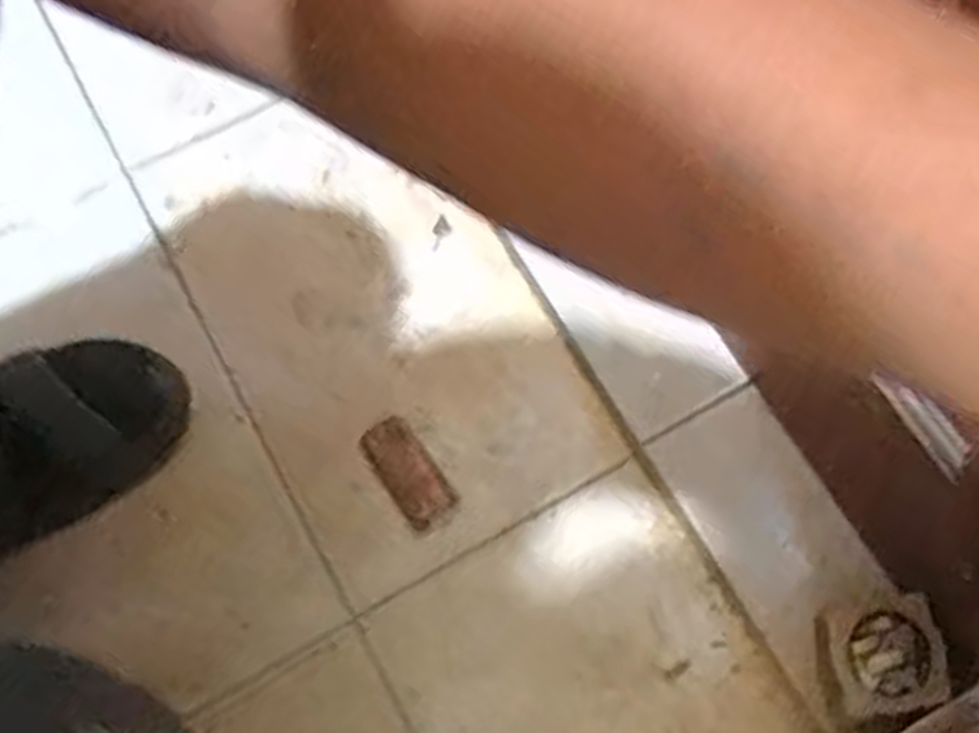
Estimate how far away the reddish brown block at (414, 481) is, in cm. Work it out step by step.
Opposite edges: (375, 424), (440, 520)
True size ~ 7.8 cm
Size in pixels = sqrt((440 - 375)**2 + (520 - 424)**2) = 116 px
Focal length ~ 1120 px
Distance from the camera = focal length * true size / size in pixels = 1120 * 7.8 / 116 = 75.3 cm
